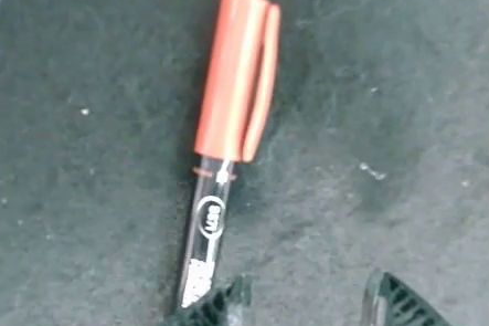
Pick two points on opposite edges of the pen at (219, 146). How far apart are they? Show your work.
Actual size ≈ 1.6 cm
Opposite edges: (196, 142), (254, 153)
Apparent size = √((254 - 196)² + (153 - 142)²) = 59 px
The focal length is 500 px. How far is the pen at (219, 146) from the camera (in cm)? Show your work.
Distance from the camera = focal length · actual size / apparent size = 500 · 1.6 / 59 = 13.6 cm
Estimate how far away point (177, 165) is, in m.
0.136
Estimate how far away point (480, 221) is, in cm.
16.4
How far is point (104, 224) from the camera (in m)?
0.136
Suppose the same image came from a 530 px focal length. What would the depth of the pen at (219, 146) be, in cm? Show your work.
Distance from the camera = focal length · actual size / apparent size = 530 · 1.6 / 59 = 14.4 cm
